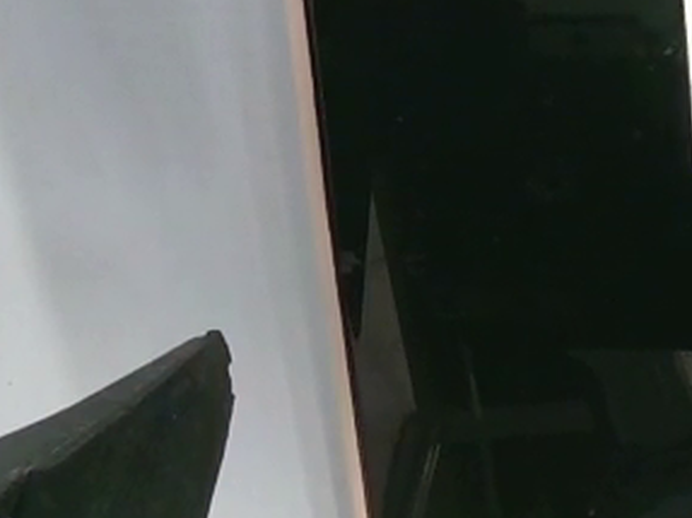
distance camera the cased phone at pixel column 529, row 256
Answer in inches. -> It's roughly 6.1 in from the lens.
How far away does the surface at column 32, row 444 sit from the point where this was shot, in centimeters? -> About 10.7 cm from the camera.
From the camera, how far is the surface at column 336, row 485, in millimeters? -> Close to 188 mm.
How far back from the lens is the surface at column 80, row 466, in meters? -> Close to 0.106 m.
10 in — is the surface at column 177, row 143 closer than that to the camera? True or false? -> True.
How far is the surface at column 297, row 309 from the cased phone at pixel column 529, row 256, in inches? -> Just about 1.8 in.
